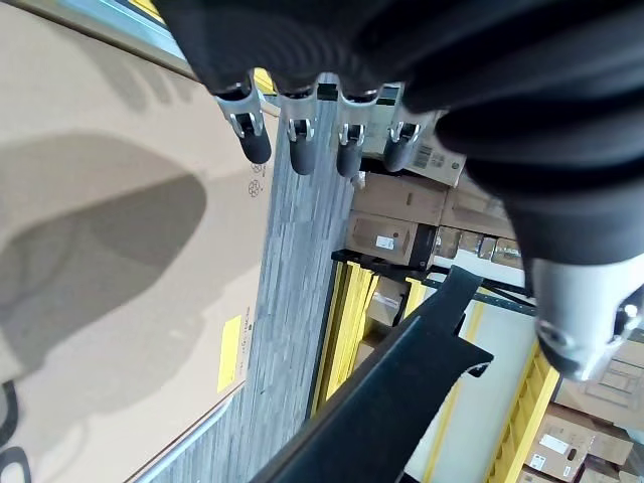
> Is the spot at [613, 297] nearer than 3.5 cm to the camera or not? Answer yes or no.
No.
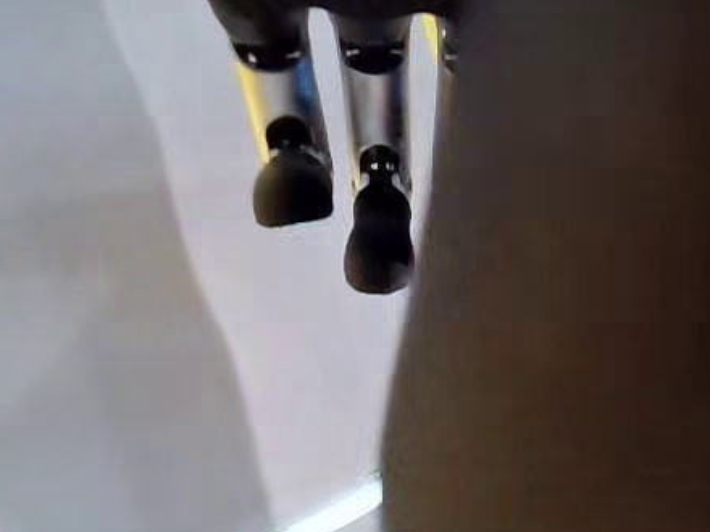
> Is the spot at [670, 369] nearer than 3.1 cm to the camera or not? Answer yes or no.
No.
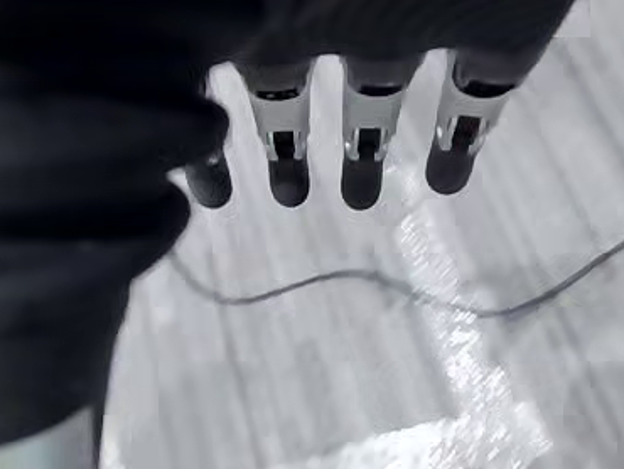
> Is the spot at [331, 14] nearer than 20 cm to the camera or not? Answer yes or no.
Yes.
